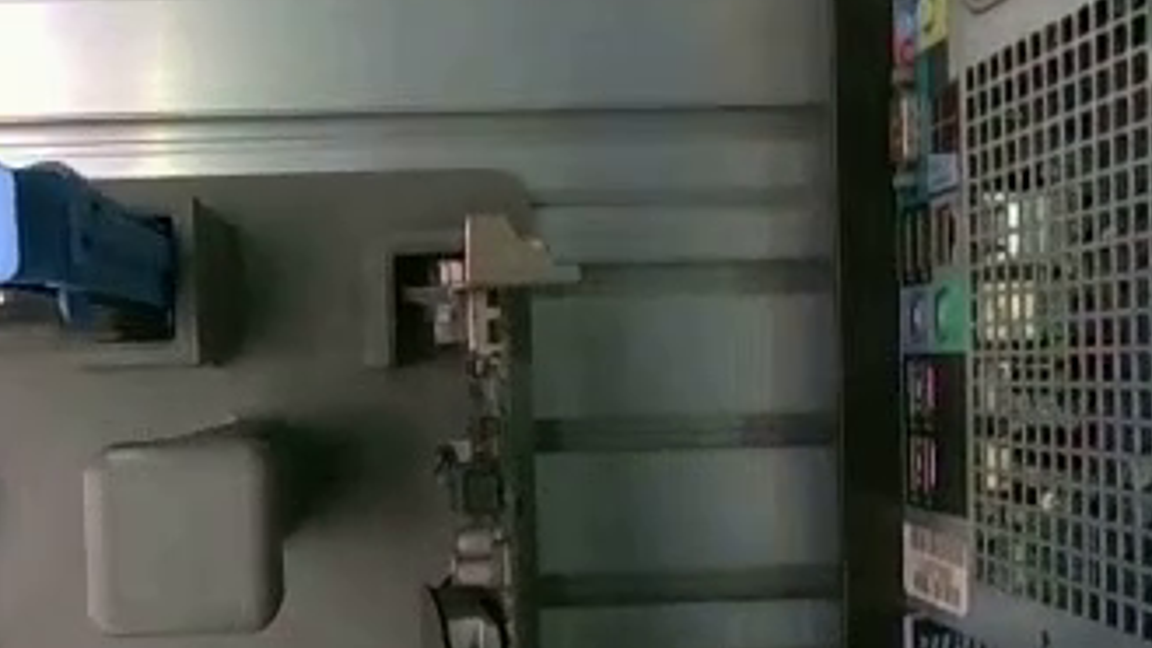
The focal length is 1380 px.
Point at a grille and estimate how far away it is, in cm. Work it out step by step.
Pixel: (1080, 148)
Opposite edges: (1076, 13), (1088, 619)
Apparent size = sqrt((1088 - 1076)^2 + (619 - 13)^2) = 606 px
Physical size ≈ 11.0 cm
Depth = focal length * physical size / apparent size = 1380 * 11.0 / 606 = 25.0 cm
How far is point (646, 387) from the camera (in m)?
0.355
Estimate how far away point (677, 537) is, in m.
0.357
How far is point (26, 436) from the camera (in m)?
0.346
